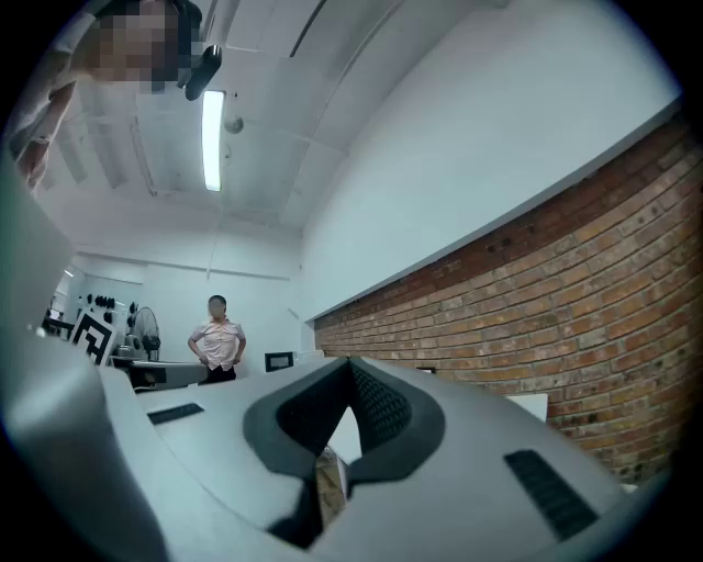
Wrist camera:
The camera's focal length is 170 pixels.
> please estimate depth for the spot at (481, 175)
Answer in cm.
It's 50.8 cm away.
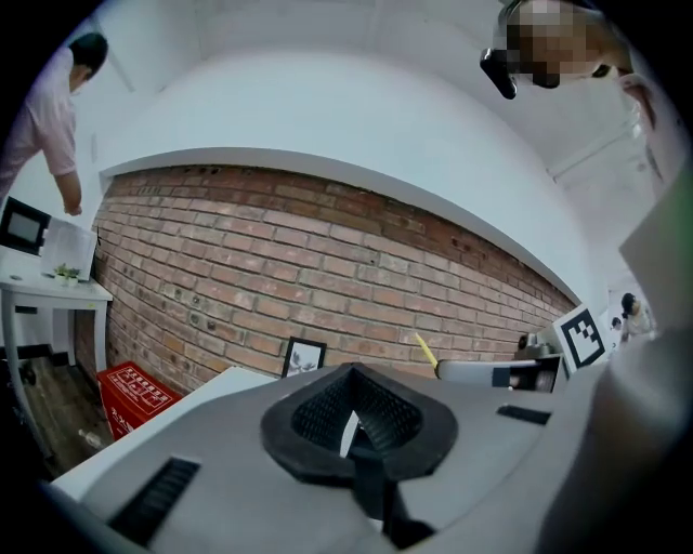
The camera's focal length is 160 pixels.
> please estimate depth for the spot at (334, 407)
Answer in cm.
It's 8.0 cm away.
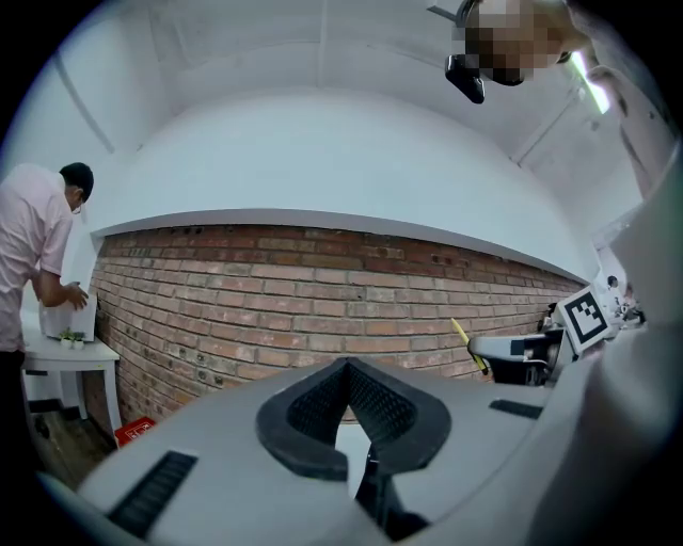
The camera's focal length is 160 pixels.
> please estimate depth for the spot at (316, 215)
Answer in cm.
It's 51.8 cm away.
